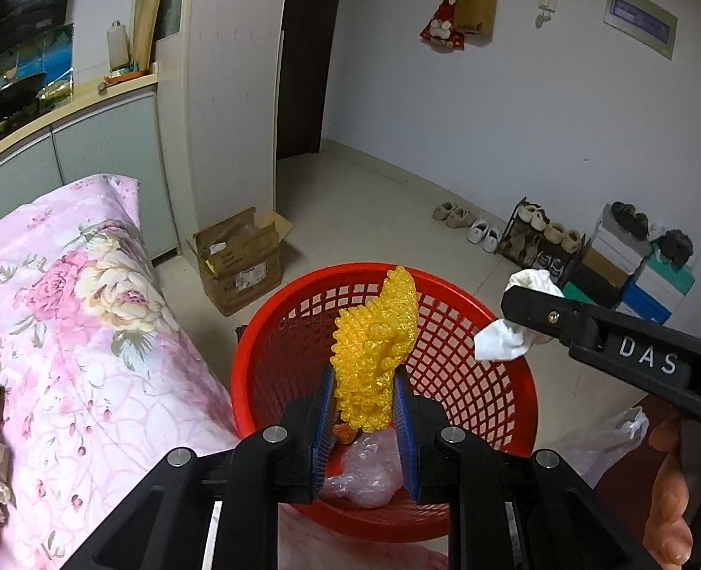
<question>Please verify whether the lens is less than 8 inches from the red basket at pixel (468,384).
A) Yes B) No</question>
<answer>B</answer>
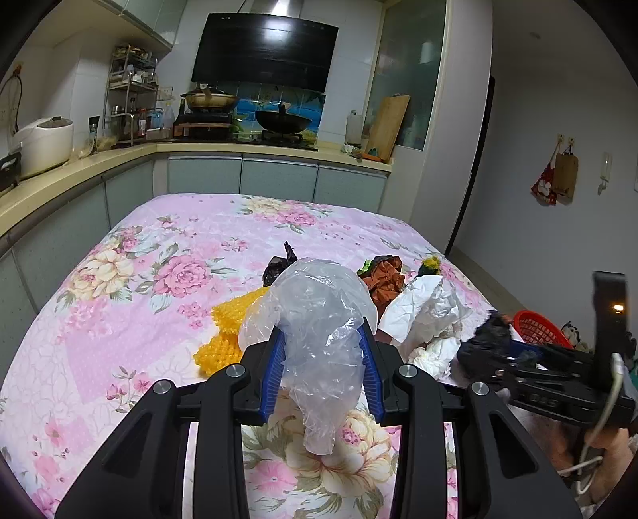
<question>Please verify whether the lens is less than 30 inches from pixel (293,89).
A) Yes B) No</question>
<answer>B</answer>
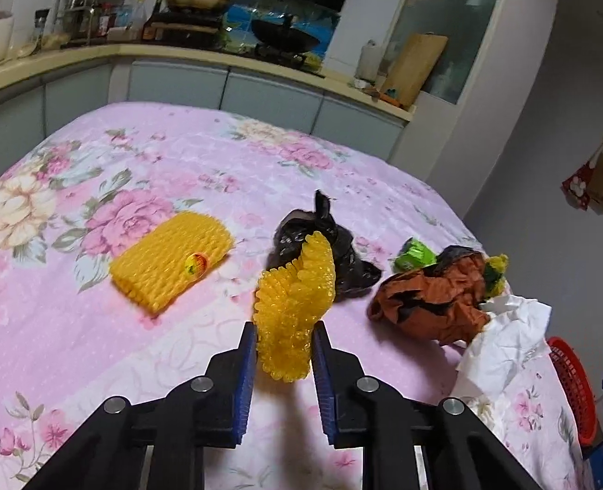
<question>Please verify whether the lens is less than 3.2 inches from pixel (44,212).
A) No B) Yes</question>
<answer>A</answer>
